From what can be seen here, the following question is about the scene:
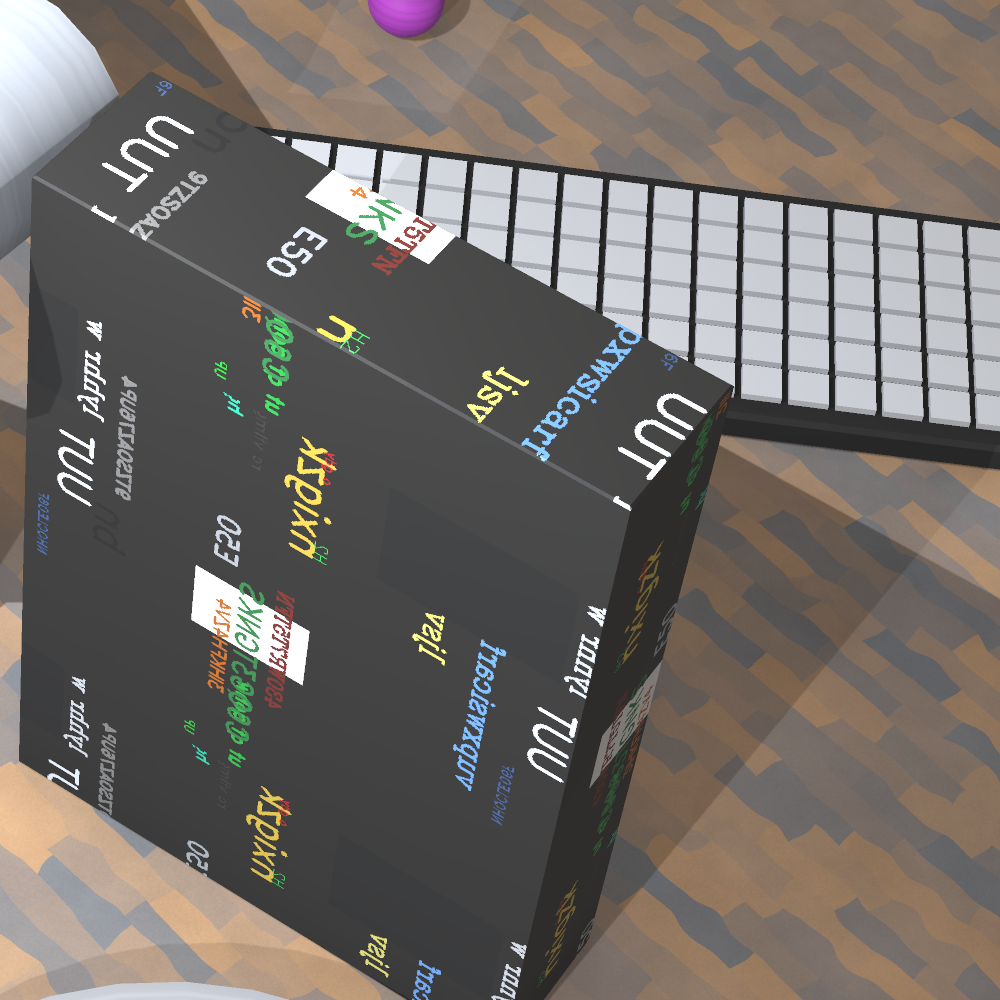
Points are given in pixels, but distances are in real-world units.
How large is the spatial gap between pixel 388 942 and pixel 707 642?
20.2cm

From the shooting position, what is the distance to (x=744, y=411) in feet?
4.342

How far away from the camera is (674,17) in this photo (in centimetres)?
149.1

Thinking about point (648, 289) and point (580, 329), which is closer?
point (580, 329)

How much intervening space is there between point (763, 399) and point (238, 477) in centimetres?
37.1

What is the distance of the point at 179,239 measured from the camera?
96.0 centimetres

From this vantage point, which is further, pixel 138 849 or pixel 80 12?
pixel 80 12

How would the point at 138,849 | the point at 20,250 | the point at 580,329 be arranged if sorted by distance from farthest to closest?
the point at 20,250, the point at 138,849, the point at 580,329

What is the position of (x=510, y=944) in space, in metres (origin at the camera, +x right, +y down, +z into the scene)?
(0.003, 0.144, 1.088)

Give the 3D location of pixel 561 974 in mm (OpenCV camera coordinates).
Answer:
(21, 164, 1158)

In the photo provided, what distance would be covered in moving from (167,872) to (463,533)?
10.24 inches

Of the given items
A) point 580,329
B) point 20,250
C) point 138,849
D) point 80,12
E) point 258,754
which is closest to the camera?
point 580,329

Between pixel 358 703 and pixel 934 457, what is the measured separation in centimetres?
36.8

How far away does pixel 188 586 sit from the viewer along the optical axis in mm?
1059

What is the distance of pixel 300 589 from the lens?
1026 mm

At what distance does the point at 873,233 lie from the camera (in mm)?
1397

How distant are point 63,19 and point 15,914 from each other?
32.6 centimetres

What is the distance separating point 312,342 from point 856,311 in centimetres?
46.2

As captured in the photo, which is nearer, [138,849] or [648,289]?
[138,849]

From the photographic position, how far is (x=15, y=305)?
52.41 inches

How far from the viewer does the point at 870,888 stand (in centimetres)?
120.0

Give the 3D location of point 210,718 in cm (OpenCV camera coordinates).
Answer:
(-9.5, 7.2, 110.1)

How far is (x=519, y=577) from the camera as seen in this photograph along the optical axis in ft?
3.155
